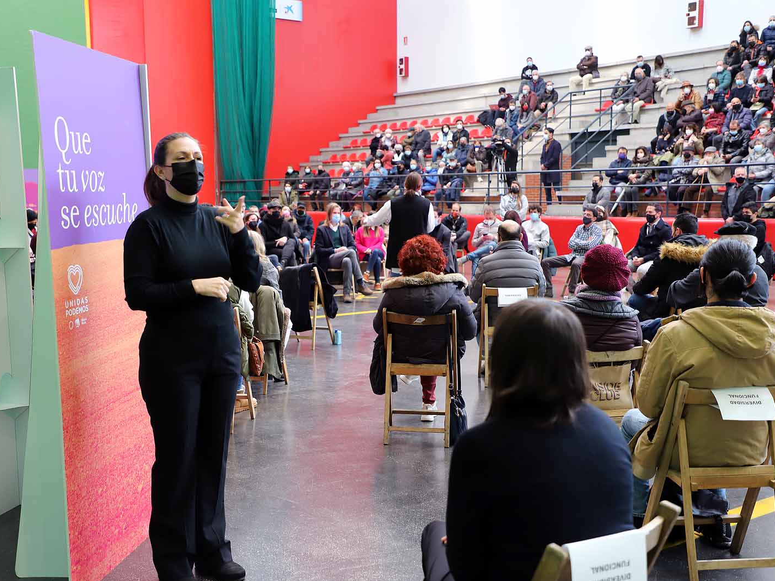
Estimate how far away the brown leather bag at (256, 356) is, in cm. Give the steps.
Edge pixels: (254, 336), (257, 376)
Real size ≈ 24.1 cm
Size in pixels = √((257 − 254)² + (376 − 336)²) = 40 px
Focal length ≈ 780 px
Depth = focal length × real size ÷ size in pixels = 780 × 24.1 ÷ 40 = 469.9 cm
